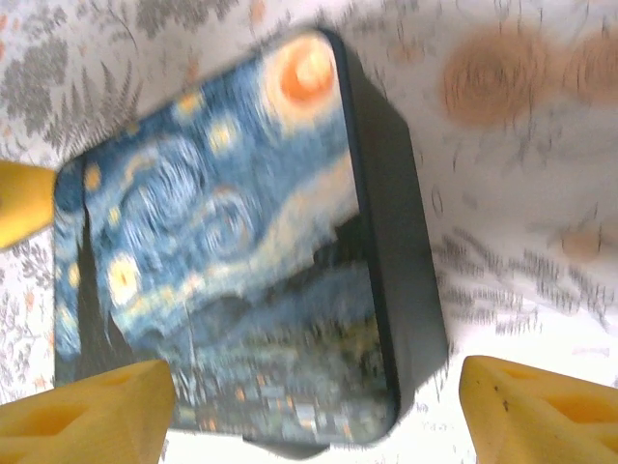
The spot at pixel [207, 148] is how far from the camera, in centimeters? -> Around 13.8 centimeters.
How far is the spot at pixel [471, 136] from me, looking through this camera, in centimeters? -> The spot at pixel [471, 136] sits about 16.3 centimeters away.
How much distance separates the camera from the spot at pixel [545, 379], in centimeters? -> About 7.6 centimeters.
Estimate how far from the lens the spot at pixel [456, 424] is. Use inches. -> 6.1 inches.
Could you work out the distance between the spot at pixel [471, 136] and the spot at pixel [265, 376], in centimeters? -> Looks like 12.9 centimeters.
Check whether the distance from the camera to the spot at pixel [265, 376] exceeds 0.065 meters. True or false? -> true
